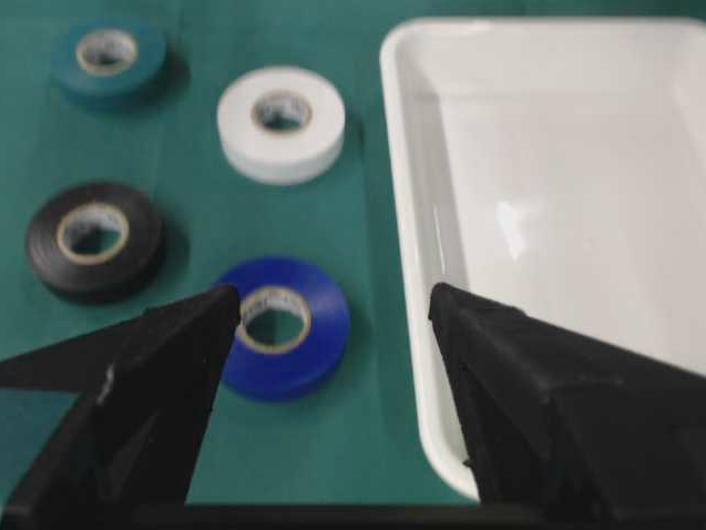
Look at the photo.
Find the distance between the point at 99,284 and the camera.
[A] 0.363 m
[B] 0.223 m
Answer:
A
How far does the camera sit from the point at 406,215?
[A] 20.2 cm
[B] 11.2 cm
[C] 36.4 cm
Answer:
C
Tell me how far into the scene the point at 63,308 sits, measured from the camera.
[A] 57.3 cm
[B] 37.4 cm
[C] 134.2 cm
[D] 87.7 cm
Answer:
B
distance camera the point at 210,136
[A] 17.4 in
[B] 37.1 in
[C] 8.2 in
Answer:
A
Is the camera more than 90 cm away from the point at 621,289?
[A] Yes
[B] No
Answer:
B
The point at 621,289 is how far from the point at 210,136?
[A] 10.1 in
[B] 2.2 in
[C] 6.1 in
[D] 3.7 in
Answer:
A
